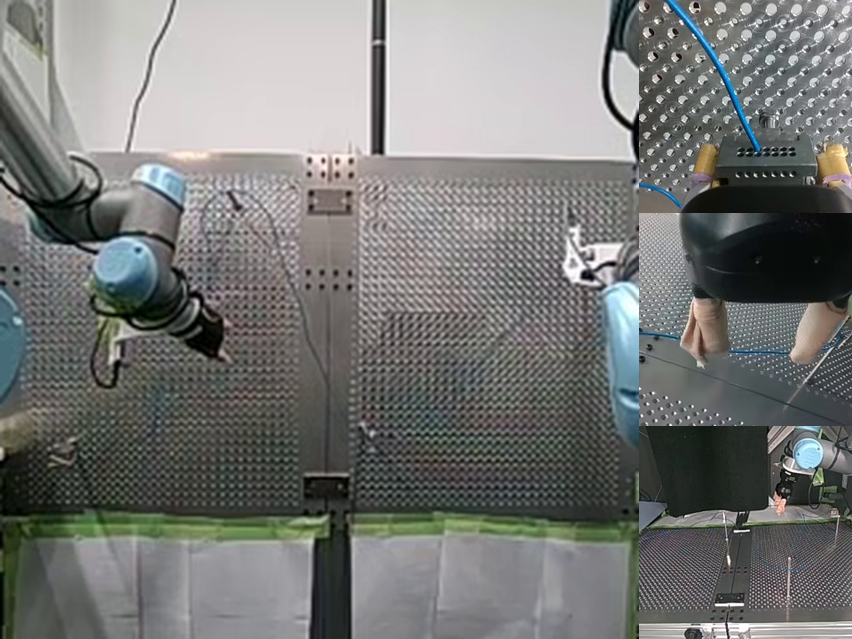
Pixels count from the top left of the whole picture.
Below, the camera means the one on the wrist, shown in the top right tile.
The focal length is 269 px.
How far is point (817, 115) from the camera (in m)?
0.258
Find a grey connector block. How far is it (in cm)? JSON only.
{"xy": [766, 157], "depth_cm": 12.3}
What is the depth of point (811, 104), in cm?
25.3
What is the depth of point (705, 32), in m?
0.222
